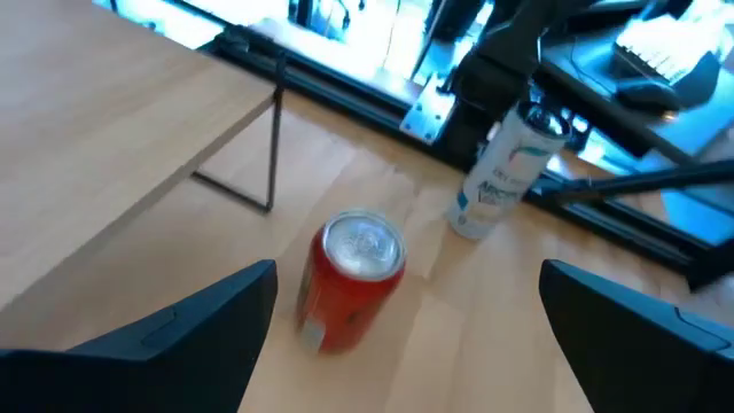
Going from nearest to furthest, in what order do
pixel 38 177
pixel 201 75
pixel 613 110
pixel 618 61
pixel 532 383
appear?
pixel 38 177 < pixel 201 75 < pixel 532 383 < pixel 613 110 < pixel 618 61

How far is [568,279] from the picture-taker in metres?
0.091

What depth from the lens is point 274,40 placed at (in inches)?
22.37

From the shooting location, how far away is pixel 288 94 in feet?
1.715

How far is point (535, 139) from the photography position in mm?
322

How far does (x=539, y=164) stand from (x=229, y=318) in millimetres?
327

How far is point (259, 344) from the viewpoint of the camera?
9.5 cm

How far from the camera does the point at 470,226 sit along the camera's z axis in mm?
414

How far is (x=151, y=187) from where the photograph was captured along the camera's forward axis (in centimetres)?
19.4

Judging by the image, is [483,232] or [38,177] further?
[483,232]

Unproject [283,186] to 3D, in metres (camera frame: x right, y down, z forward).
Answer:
(-0.096, -0.027, 0.411)

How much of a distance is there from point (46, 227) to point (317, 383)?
0.677 feet

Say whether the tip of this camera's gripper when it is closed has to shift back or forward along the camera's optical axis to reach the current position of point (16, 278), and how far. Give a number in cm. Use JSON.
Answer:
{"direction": "forward", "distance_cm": 4.0}

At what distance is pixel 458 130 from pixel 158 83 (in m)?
0.347

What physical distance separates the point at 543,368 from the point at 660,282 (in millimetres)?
247

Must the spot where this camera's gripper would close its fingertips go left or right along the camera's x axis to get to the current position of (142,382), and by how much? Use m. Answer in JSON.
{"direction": "left", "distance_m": 0.044}

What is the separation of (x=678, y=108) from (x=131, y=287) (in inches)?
33.40

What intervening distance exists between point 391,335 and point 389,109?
1.105ft

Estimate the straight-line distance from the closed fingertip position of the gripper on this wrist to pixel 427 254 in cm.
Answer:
29.8

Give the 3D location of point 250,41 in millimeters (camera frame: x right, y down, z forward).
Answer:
(-177, -249, 546)

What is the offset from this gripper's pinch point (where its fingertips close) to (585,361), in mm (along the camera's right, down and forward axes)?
(40, 16, -24)

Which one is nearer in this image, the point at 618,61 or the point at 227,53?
the point at 227,53

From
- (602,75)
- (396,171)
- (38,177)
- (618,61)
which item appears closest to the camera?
(38,177)

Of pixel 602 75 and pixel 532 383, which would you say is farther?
pixel 602 75

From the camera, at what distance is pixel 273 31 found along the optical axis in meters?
0.609

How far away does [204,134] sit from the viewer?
22.8cm

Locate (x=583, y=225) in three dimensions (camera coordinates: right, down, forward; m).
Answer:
(0.287, 0.020, 0.497)
